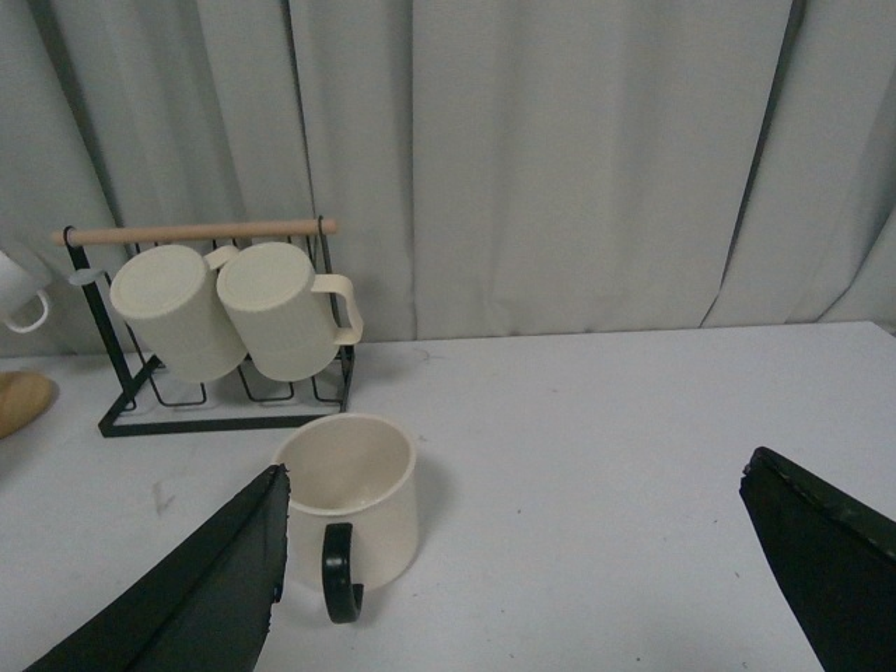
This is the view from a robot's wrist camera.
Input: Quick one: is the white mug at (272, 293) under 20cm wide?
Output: Yes.
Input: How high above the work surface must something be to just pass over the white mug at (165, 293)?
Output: 17.1cm.
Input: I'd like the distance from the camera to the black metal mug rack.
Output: 49.0cm.
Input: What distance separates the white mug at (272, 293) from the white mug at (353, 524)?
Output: 19.5cm.
